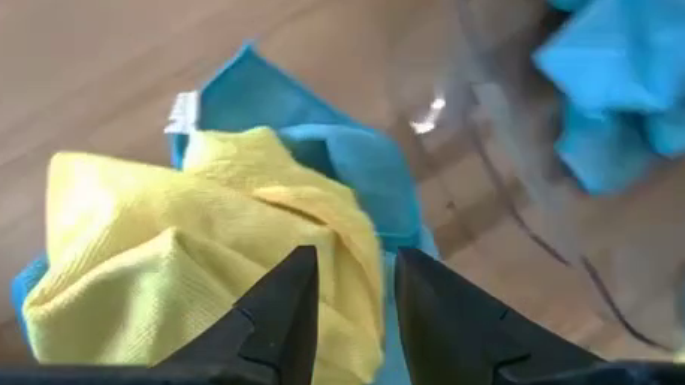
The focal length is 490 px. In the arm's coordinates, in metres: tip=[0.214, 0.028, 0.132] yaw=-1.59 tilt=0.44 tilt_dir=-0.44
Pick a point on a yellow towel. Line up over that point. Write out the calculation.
Yellow towel: at (169, 237)
Where the gripper would land: (286, 238)
Error right in the image ≈ -0.050 m
Error up in the image ≈ 0.004 m
Image right, in the arm's axes = (cos(yaw), sin(yaw)) = (cos(-1.59), sin(-1.59)) = (-0.019, -1.000)
Image up, in the arm's axes = (-sin(yaw), cos(yaw)) = (1.000, -0.019)
Move = error right × image right + error up × image up = -0.050 × (-0.019, -1.000) + 0.004 × (1.000, -0.019) = (0.005, 0.050) m
New position = tip + move = (0.214, 0.028) + (0.005, 0.050) = (0.219, 0.078) m
Distance to move = √(0.005² + 0.050²) = 0.050 m
Lined up before the move (within 0.02 m)? 0.050 ≥ 0.02, so no
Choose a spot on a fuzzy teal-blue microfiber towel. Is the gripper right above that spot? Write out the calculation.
Fuzzy teal-blue microfiber towel: at (664, 60)
Where the gripper would land: (286, 238)
Error right in the image ≈ 0.160 m
Error up in the image ≈ 0.081 m
Image right, in the arm's axes = (cos(yaw), sin(yaw)) = (cos(-1.59), sin(-1.59)) = (-0.019, -1.000)
Image up, in the arm's axes = (-sin(yaw), cos(yaw)) = (1.000, -0.019)
Move = error right × image right + error up × image up = 0.160 × (-0.019, -1.000) + 0.081 × (1.000, -0.019) = (0.078, -0.162) m
New position = tip + move = (0.214, 0.028) + (0.078, -0.162) = (0.292, -0.134) m
Distance to move = √(0.078² + (-0.162)²) = 0.180 m
Lined up (within 0.02 m)? 0.180 ≥ 0.02, so no
